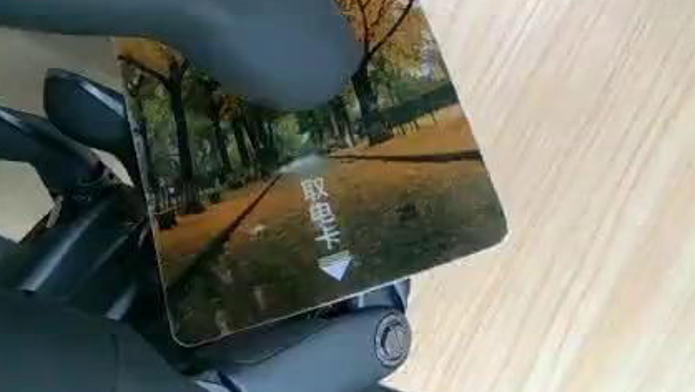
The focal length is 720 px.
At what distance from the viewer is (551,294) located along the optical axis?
0.254 metres

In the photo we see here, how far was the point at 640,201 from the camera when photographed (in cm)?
25.9

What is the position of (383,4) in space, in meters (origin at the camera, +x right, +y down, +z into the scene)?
(0.006, -0.034, 0.128)

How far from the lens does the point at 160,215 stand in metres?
0.121

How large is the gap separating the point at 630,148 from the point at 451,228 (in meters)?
0.155

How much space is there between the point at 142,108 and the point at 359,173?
4.0cm

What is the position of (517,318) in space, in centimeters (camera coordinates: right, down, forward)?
(5.9, 4.2, 25.0)

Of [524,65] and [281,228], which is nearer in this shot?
[281,228]

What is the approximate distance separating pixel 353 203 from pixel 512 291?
0.141 m

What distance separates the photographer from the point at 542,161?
237mm

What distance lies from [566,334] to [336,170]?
0.170 m

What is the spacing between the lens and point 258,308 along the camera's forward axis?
117mm

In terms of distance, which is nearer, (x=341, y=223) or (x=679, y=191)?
(x=341, y=223)

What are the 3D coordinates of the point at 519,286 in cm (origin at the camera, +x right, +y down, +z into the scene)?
(5.9, 3.1, 24.7)

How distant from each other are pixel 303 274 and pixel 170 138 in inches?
1.31

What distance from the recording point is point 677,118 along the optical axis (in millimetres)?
255

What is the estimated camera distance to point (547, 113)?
0.233 metres

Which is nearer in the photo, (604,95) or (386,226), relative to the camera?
(386,226)

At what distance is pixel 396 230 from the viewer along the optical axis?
12.0 cm

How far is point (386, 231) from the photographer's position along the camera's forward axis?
12.0 cm
